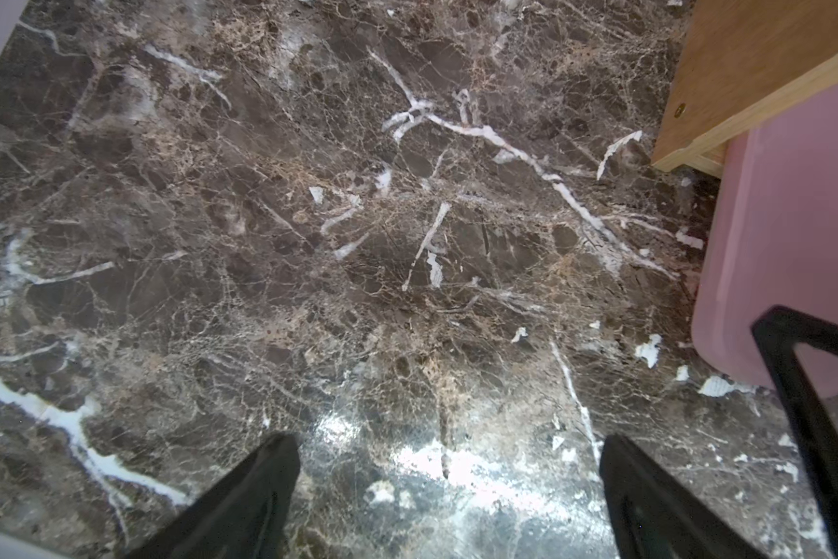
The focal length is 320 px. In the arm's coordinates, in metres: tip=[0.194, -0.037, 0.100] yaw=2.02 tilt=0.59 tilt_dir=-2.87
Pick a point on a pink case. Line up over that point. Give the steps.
Pink case: pixel (803, 177)
Spot straight below the gripper: (429, 381)
Error right in the picture ≈ 0.220 m
Error up in the picture ≈ 0.109 m
Picture right, in the arm's axes = (cos(yaw), sin(yaw)) = (cos(2.02), sin(2.02)) = (-0.434, 0.901)
Picture up, in the arm's axes = (-sin(yaw), cos(yaw)) = (-0.901, -0.434)
Move = error right × picture right + error up × picture up = 0.220 × (-0.434, 0.901) + 0.109 × (-0.901, -0.434) = (-0.194, 0.151) m
New position = tip + move = (0.194, -0.037) + (-0.194, 0.151) = (0.000, 0.114) m
Length of the move = √((-0.194)² + 0.151²) = 0.246 m
Already lined up (within 0.02 m)? 0.246 ≥ 0.02, so no
